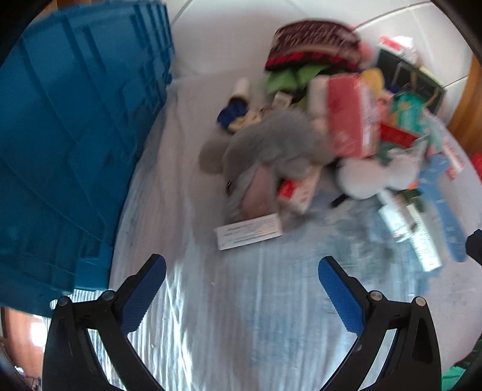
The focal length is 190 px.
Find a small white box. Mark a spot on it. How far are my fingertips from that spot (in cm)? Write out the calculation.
Where the fingertips would meet: at (240, 251), depth ≈ 13.1 cm
Small white box: at (249, 231), depth ≈ 21.3 cm
Ahead = object depth - fingertip depth = 21.3 - 13.1 = 8.2 cm
Right of the fingertips ≈ 1.0 cm
Down from the fingertips ≈ -0.3 cm
Total distance = √(ahead² + right² + down²) = √(8.2² + 1.0² + (-0.3)²) = 8.3 cm
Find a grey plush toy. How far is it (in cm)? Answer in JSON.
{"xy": [271, 144], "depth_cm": 19.6}
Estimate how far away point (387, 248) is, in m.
0.197
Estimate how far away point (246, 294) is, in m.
0.191
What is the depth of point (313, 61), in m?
0.222
